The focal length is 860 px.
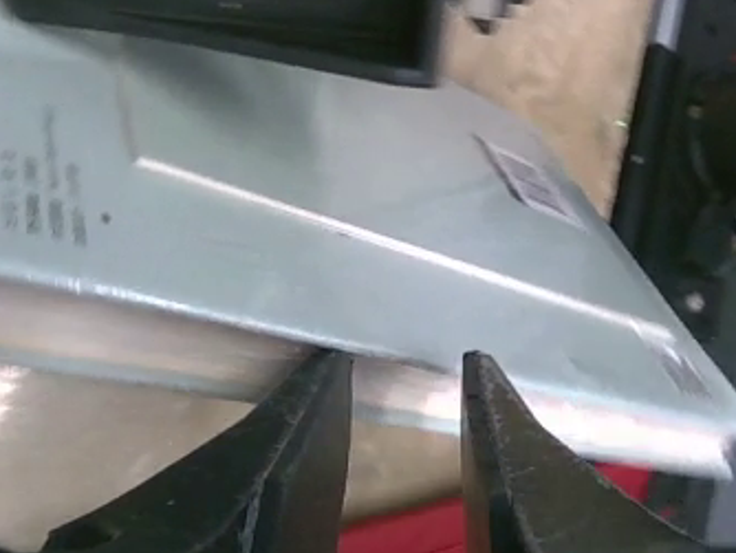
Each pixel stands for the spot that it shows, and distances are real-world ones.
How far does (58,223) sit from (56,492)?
5.25 inches

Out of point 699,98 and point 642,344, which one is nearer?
point 642,344

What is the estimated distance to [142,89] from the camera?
0.553ft

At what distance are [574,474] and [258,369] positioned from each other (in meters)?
0.069

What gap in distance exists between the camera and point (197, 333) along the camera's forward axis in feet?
0.451

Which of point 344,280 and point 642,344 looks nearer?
point 344,280

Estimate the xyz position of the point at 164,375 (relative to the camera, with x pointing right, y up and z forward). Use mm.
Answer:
(-32, -15, 139)

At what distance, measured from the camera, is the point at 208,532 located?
75 mm

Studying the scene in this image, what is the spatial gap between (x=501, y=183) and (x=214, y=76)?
0.313 ft

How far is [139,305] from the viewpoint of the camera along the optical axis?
0.414 feet

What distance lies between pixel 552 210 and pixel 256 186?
4.83 inches

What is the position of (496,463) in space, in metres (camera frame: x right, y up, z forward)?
(0.014, -0.020, 0.094)

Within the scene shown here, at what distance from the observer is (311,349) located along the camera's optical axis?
5.75 inches

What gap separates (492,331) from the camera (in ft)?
0.579

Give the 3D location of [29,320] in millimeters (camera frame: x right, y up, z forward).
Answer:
(-47, -6, 126)

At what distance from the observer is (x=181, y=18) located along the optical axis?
0.157 m

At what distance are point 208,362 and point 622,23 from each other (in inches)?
12.32

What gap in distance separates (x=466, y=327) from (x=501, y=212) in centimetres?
6.9

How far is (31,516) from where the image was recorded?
235mm

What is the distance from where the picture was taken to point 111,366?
135 millimetres

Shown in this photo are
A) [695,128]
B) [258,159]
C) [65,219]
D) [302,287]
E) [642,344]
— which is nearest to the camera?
[65,219]

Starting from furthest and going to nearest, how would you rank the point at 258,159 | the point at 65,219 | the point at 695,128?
1. the point at 695,128
2. the point at 258,159
3. the point at 65,219

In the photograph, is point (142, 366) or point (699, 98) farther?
point (699, 98)
